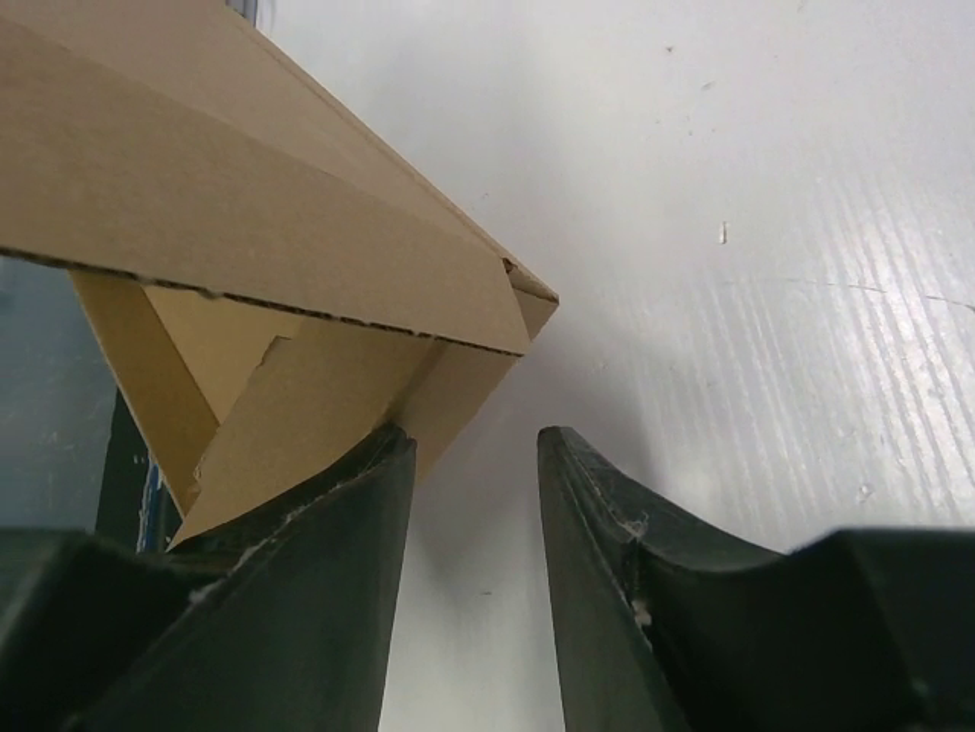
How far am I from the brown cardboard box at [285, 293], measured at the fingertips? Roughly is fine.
8cm
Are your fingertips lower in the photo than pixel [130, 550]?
no
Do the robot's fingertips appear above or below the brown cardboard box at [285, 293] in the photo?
below
